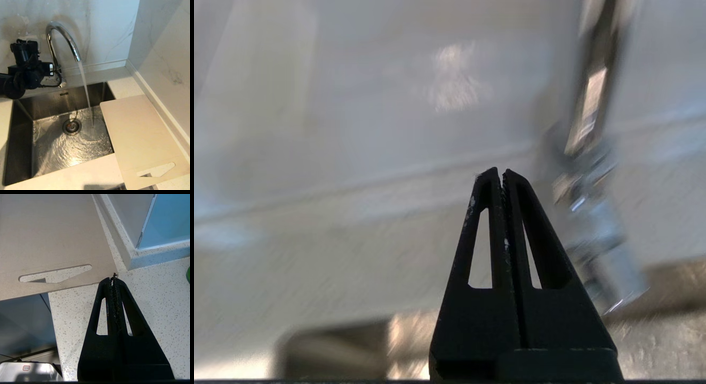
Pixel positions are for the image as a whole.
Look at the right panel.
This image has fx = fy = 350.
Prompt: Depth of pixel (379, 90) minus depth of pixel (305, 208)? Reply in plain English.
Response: My estimate is -7.2 centimetres.

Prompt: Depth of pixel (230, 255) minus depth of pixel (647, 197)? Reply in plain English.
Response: My estimate is 6.7 centimetres.

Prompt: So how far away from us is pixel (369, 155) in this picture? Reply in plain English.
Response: Estimated at 33.0 centimetres.

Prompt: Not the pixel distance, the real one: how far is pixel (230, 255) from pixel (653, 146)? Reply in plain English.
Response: Close to 42.6 centimetres.

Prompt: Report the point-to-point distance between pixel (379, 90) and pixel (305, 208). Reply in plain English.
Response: approx 14.8 centimetres

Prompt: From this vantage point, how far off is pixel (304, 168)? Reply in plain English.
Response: Roughly 33.8 centimetres from the viewpoint.

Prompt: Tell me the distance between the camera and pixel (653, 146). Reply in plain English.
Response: Looks like 31.2 centimetres.

